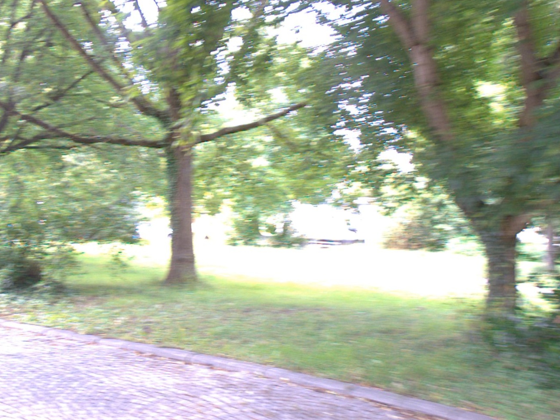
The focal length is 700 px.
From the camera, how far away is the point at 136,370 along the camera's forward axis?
6.88m

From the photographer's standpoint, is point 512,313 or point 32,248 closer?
point 512,313

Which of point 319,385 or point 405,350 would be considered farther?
point 405,350

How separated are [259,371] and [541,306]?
2850mm

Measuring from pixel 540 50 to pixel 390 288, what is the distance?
9982mm

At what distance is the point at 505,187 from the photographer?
672 cm

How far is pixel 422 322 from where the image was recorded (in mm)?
10428

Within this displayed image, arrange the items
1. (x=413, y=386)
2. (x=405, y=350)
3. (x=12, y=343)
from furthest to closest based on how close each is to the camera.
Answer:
(x=12, y=343), (x=405, y=350), (x=413, y=386)

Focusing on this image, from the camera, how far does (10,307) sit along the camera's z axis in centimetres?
1115

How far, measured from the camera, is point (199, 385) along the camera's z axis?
7.37 meters

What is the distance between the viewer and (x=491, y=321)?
762 centimetres

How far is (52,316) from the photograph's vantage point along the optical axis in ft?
33.2

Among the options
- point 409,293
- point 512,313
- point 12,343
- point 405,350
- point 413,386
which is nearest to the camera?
point 413,386

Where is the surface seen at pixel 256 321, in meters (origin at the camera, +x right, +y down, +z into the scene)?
(-0.33, 1.54, 10.12)

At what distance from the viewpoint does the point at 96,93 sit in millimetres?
24102

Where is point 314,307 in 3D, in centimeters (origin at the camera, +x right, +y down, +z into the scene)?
(57, 156, 1176)

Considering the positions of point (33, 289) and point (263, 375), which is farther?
point (33, 289)

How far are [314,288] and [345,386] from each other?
10407mm

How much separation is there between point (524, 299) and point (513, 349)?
1.36 m

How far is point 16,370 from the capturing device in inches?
267

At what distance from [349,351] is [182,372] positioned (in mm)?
1650

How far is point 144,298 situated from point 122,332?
3.12 meters

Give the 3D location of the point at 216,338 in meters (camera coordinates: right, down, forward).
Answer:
(-0.78, 1.49, 8.46)
